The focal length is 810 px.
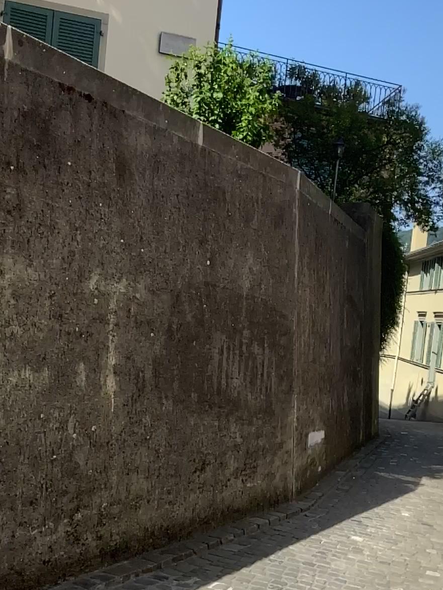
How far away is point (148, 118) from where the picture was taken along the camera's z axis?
482 cm

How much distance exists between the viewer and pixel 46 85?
12.8 ft

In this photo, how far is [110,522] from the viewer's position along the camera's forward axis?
4.32m

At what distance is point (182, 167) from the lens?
5084 millimetres

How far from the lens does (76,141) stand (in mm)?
4132

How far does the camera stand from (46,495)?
3874mm

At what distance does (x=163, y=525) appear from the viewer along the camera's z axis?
187 inches
